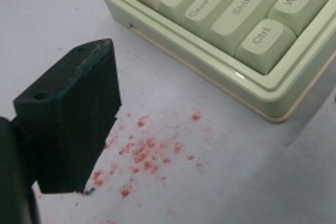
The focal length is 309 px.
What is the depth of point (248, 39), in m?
0.13
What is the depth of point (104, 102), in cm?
9.3
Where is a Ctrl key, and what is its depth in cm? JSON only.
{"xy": [264, 41], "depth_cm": 13.0}
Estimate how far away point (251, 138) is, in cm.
14.2
